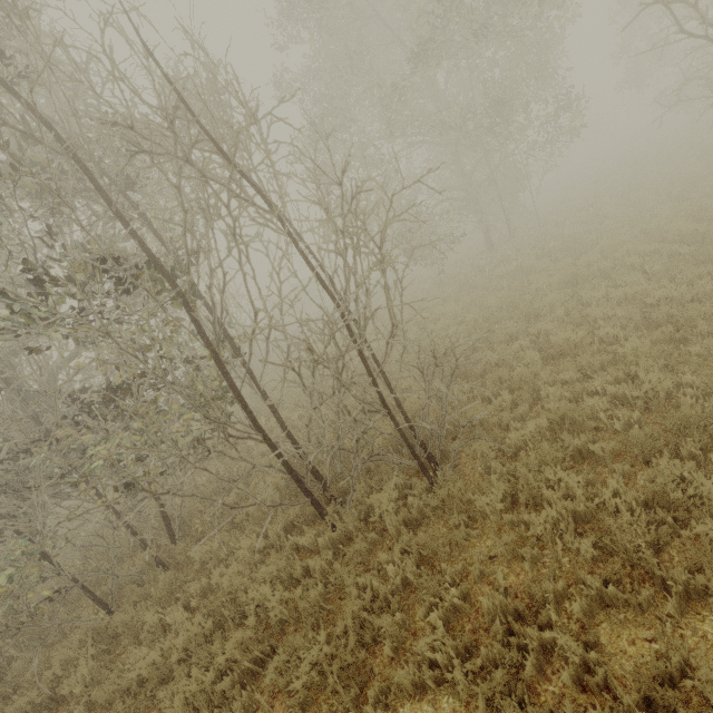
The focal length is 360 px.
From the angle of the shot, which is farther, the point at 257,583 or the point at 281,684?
the point at 257,583

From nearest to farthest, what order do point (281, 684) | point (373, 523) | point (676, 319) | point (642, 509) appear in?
point (642, 509)
point (281, 684)
point (373, 523)
point (676, 319)

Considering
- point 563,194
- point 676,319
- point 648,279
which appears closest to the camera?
point 676,319

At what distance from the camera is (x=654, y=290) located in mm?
7270

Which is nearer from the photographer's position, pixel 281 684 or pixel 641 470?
pixel 281 684

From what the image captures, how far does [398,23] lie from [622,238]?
499 inches

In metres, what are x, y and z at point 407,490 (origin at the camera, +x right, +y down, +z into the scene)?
(0.86, 2.27, 6.04)

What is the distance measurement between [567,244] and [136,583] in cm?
1578

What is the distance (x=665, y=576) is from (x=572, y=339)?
4.82 meters

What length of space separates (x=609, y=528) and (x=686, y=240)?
9421 mm

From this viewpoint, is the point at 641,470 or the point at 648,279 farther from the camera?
the point at 648,279

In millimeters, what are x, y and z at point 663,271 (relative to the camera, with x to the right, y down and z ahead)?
(7109, -1974, 8258)

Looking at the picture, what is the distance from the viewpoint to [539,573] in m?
4.17

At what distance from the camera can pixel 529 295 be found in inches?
434

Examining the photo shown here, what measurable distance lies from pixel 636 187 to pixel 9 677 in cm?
2391

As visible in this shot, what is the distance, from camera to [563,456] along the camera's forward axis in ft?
16.3

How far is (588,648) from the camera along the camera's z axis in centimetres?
323

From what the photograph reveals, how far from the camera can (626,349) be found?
6.12m

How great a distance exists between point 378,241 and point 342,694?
2079 centimetres

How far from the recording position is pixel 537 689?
3305 mm

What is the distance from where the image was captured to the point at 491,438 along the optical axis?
623 cm

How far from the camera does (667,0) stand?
7.89 metres

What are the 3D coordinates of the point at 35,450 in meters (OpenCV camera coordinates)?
(-5.53, 1.62, 6.14)
